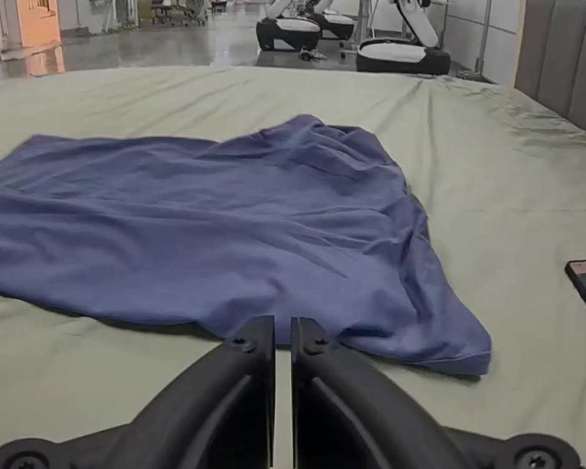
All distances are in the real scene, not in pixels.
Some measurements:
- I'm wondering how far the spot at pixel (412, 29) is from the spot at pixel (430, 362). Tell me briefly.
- Straight line: 108.4 inches.
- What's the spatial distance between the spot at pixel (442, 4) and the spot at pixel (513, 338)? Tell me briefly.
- Around 174.0 inches, point to point.
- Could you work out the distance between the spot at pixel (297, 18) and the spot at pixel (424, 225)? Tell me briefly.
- Just about 159.8 inches.
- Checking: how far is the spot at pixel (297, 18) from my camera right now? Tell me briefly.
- I'd say 141.0 inches.
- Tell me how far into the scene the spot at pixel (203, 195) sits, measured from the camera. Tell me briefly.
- It's roughly 16.4 inches from the lens.
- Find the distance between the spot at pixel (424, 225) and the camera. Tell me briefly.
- The spot at pixel (424, 225) sits about 14.3 inches away.
